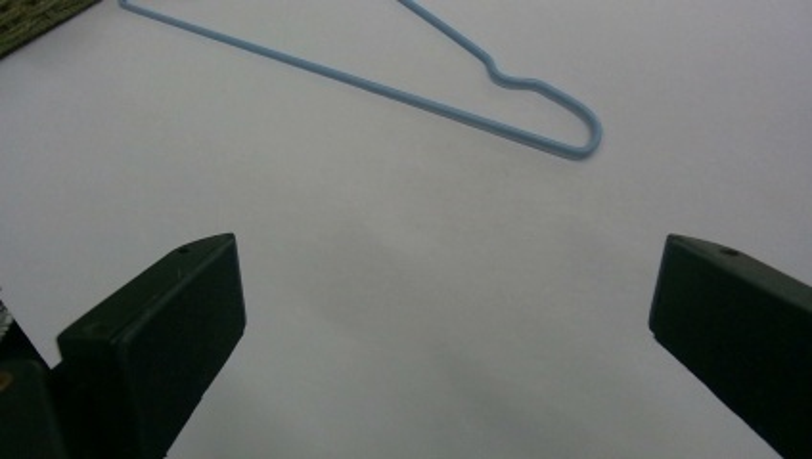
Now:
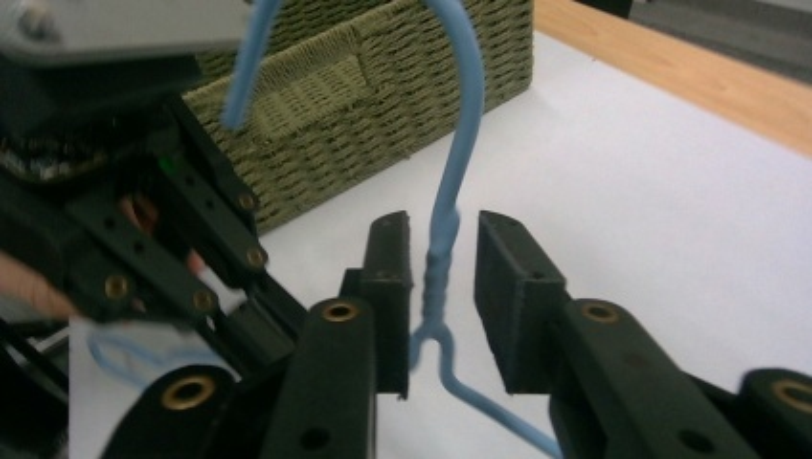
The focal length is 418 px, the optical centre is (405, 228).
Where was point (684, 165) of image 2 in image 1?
out of view
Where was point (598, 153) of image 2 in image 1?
out of view
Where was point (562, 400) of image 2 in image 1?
on the gripper
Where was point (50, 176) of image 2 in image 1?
out of view
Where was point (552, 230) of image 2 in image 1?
out of view
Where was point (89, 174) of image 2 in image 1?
out of view
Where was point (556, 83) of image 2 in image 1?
out of view
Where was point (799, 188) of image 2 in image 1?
out of view
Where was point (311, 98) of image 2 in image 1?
out of view
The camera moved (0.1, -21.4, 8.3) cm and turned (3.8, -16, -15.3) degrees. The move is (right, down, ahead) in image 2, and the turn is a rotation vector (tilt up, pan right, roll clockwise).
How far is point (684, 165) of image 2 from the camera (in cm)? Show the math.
Match in image 1: out of view, so can't triangulate
Estimated depth ≈ 29.4 cm
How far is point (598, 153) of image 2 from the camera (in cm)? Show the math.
Match in image 1: out of view, so can't triangulate
Estimated depth ≈ 31.5 cm
